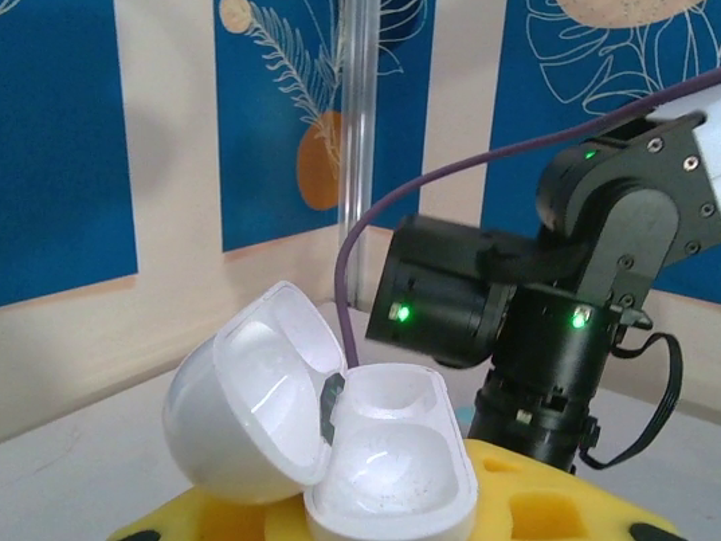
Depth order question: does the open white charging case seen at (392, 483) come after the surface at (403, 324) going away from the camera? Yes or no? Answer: no
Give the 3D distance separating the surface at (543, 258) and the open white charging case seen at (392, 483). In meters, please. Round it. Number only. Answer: 0.20
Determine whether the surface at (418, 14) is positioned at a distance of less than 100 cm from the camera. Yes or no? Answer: yes
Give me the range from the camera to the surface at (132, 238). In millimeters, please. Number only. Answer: 630
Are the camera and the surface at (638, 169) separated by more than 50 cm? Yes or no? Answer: no
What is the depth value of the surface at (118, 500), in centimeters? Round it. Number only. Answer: 46
